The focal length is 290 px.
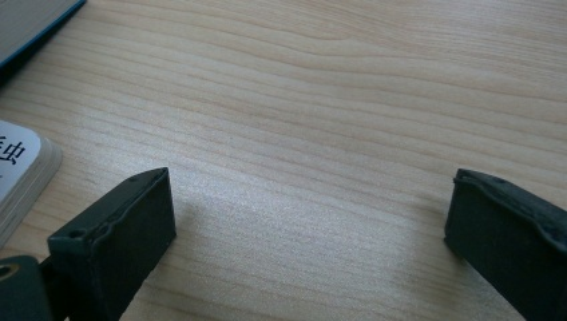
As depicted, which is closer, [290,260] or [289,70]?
[290,260]

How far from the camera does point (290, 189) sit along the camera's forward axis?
0.334 ft

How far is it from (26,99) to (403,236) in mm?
156

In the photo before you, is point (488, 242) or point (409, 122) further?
point (409, 122)

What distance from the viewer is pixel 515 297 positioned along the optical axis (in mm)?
63

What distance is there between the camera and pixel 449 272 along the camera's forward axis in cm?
9.0

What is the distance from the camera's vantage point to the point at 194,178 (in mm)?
104

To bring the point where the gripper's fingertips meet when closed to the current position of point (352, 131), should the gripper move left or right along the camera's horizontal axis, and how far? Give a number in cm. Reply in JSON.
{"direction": "right", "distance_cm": 1.8}

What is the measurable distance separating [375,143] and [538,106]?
6.9 centimetres

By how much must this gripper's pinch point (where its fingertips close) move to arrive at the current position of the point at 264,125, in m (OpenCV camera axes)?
(-0.016, -0.020, 0.001)

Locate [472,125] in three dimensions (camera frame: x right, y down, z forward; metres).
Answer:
(0.073, -0.014, 0.112)

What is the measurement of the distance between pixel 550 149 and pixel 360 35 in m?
0.087

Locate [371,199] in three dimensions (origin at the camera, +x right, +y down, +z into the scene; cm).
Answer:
(3.0, 1.4, 10.0)

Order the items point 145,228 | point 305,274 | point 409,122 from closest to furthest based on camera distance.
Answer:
point 145,228 → point 305,274 → point 409,122

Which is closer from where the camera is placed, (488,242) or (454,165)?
(488,242)

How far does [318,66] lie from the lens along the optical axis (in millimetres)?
125

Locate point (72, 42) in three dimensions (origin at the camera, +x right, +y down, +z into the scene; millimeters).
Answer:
(-98, -55, 134)

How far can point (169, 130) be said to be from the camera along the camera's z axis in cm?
11.3

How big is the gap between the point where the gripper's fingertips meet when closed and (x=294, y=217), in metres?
0.020

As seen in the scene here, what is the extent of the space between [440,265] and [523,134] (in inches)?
2.48

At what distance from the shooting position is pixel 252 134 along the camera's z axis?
0.111 m

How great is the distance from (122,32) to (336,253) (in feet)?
0.447

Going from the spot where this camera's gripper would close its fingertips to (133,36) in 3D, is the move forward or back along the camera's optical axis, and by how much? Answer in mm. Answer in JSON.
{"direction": "forward", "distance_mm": 22}

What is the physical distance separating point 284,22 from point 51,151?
110 mm

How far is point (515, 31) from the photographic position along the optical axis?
133 millimetres

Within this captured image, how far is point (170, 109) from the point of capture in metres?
0.117

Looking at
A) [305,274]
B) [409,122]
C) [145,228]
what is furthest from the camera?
[409,122]
